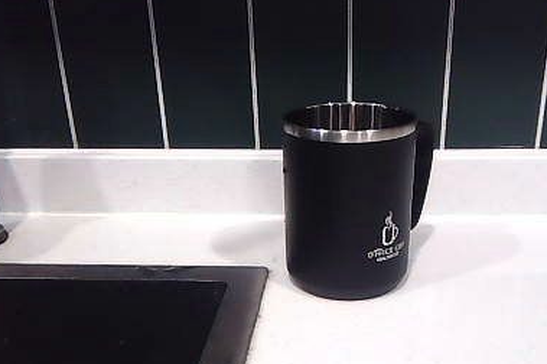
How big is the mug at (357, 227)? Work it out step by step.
True size ≈ 13.1 cm
Edges: (357, 103), (357, 298)
Apparent size = 298 - 103 = 195 px
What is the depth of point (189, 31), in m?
0.513
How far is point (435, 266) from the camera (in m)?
0.467
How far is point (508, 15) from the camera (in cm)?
49.9
